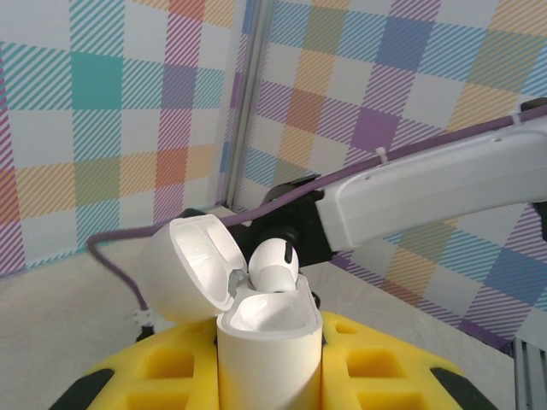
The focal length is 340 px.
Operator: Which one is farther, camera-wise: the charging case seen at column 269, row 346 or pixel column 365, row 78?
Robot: Pixel column 365, row 78
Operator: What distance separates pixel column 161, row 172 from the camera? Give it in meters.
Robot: 0.745 meters
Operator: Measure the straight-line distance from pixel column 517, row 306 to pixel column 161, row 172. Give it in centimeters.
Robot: 77.0 centimeters
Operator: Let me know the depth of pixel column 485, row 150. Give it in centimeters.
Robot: 23.1 centimeters
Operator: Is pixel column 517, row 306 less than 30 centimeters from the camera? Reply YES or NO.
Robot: NO
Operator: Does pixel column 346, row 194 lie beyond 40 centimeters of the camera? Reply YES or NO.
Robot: NO
